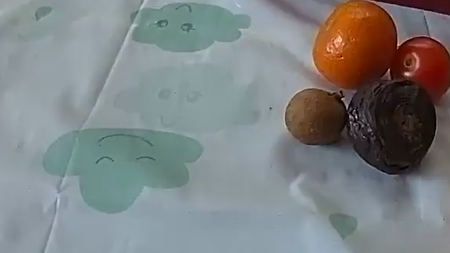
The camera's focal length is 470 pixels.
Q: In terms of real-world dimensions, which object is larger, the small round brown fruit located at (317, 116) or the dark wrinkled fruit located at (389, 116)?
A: the dark wrinkled fruit
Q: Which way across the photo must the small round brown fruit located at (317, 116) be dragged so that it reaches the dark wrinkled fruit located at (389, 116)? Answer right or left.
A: right
